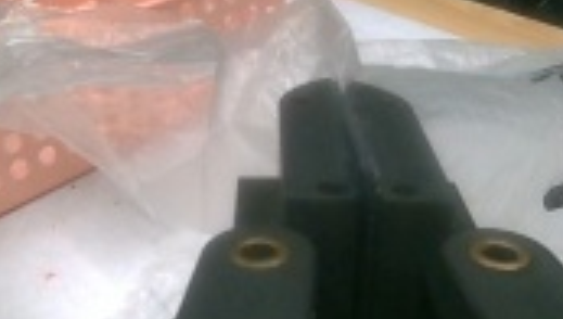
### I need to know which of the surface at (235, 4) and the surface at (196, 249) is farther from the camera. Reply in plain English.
Measured from the camera, the farther of the surface at (235, 4) and the surface at (196, 249) is the surface at (235, 4).

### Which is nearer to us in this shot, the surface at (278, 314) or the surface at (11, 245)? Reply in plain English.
Between the surface at (278, 314) and the surface at (11, 245), the one more in the foreground is the surface at (278, 314).

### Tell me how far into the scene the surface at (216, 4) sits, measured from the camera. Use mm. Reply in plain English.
From where the picture was taken, the surface at (216, 4) is about 379 millimeters away.

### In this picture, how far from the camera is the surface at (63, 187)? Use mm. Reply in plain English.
The estimated depth of the surface at (63, 187) from the camera is 360 millimeters.

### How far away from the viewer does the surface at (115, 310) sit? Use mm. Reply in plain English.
Looking through the camera, the surface at (115, 310) is about 292 millimeters away.

